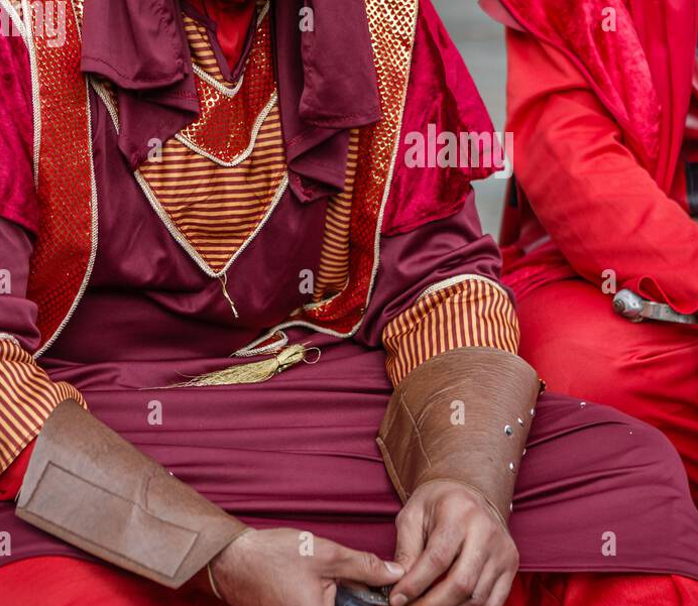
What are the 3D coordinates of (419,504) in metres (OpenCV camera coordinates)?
(0.10, 0.29, 2.81)

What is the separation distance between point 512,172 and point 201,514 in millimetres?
1439

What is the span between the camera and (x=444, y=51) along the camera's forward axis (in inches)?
132

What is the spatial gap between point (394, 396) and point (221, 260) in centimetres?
35

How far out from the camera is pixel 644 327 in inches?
145

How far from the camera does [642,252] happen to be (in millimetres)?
3649

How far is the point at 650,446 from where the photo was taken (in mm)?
3073

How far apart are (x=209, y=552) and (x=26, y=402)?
1.16 feet

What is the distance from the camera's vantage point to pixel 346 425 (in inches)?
125

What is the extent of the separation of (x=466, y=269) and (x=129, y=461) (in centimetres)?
75

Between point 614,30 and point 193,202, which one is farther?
point 614,30

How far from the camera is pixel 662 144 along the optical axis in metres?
3.85

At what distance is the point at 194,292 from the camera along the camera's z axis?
3173 mm

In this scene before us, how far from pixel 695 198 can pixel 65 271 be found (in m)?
1.45

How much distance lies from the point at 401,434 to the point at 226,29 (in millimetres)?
712

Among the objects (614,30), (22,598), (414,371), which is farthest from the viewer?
(614,30)

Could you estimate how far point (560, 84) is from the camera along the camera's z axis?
3811 millimetres

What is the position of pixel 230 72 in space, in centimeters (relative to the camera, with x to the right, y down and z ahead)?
(-19, -37, 315)

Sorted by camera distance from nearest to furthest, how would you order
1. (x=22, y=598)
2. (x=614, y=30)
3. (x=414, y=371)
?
(x=22, y=598)
(x=414, y=371)
(x=614, y=30)

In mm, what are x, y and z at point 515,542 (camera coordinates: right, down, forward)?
(250, 358, 2944)

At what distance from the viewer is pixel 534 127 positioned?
3853mm

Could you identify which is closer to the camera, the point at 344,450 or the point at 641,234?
the point at 344,450

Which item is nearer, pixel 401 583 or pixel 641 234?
pixel 401 583
